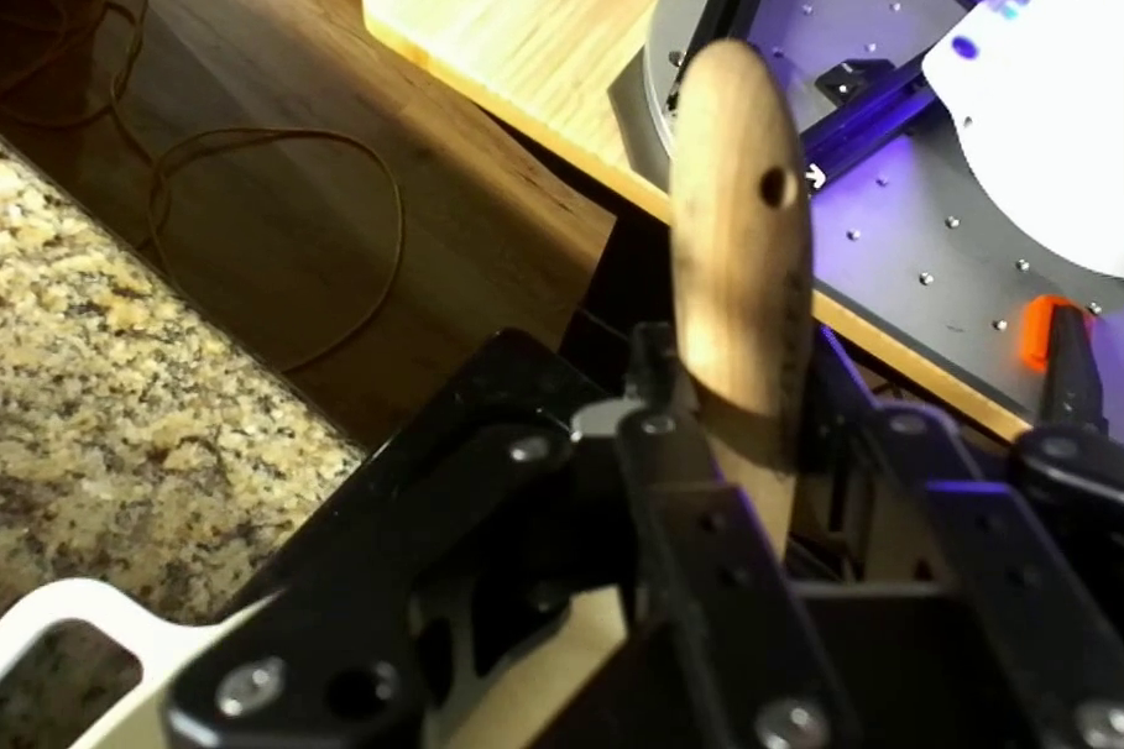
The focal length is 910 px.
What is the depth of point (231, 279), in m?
1.32
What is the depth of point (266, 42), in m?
1.52
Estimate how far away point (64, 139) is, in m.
1.37
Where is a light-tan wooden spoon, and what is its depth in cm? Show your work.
Position in the image: (741, 219)
Edge pixels: (673, 304), (811, 296)
Size in pixels = sqrt((811 - 673)^2 + (304 - 296)^2) = 138 px
Real size ≈ 2.2 cm
Distance = focal length * real size / size in pixels = 910 * 2.2 / 138 = 14.5 cm
